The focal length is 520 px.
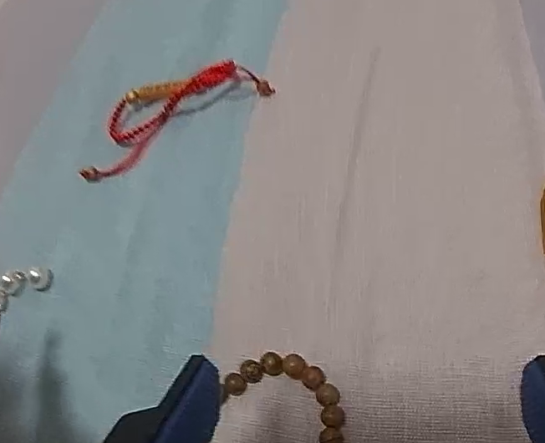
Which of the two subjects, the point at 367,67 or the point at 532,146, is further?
the point at 367,67

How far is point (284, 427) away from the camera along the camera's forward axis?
173 millimetres

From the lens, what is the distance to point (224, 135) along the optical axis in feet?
0.822

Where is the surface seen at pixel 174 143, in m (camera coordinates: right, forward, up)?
(-0.050, 0.256, 0.039)

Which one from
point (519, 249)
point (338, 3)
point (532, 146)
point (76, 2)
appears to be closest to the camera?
point (519, 249)

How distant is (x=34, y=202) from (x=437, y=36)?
0.236 meters

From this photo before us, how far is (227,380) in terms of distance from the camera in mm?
184

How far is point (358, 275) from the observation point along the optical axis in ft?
0.648

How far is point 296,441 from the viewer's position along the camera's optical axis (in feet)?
0.557

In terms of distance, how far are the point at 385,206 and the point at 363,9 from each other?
0.140 metres

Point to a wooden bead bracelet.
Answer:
(292, 440)

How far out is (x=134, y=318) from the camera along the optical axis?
0.211 metres

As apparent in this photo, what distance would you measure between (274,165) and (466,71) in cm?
10.9

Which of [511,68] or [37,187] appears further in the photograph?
[37,187]

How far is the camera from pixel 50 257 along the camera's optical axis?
0.240 meters

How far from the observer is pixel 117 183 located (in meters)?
0.252

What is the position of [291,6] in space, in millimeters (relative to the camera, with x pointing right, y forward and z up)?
(7, 300, 132)

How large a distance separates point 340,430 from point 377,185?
0.102 m
